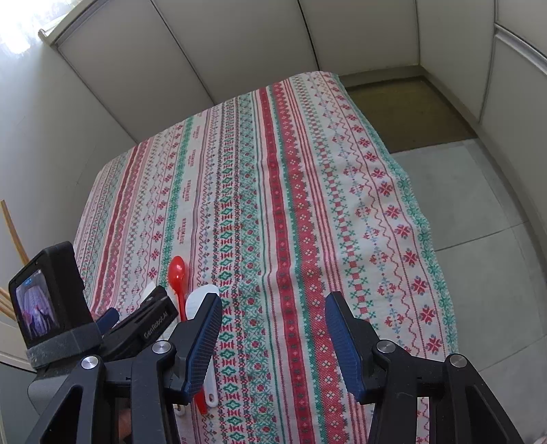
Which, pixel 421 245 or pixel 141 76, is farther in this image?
pixel 141 76

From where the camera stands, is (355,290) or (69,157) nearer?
(355,290)

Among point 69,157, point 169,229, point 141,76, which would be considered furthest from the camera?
point 141,76

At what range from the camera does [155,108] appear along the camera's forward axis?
79.2cm

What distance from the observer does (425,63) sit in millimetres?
682

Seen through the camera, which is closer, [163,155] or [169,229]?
[169,229]

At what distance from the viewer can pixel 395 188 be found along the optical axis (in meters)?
0.26

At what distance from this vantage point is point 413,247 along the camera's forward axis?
223 millimetres

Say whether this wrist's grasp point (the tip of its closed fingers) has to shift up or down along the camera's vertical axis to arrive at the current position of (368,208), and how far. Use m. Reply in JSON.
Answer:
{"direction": "up", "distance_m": 0.061}

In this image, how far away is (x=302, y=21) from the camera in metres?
0.59

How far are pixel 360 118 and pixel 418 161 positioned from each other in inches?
17.74

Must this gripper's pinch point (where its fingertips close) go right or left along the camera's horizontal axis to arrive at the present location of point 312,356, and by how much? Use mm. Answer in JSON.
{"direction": "right", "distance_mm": 34}

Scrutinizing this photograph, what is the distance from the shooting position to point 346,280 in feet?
0.76

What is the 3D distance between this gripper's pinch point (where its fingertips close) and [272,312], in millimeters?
119

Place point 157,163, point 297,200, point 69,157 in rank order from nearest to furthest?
point 297,200
point 157,163
point 69,157

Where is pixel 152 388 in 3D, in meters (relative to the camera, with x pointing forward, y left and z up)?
(0.053, 0.035, -0.046)

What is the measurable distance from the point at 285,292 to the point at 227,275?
7.3cm

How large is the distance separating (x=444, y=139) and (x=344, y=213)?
0.70 m

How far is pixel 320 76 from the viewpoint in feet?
1.34

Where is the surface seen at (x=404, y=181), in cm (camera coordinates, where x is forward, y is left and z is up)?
(26.0, -15.5, 5.8)

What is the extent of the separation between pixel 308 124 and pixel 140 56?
0.71 metres

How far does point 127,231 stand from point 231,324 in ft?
0.85

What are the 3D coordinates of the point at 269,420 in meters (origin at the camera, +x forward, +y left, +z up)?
(0.185, 0.006, -0.186)

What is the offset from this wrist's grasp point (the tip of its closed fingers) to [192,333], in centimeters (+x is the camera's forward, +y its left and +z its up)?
(-4.6, 3.2, -0.3)

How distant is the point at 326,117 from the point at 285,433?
41.4cm

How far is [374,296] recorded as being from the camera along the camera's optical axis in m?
0.21

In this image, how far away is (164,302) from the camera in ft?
0.62
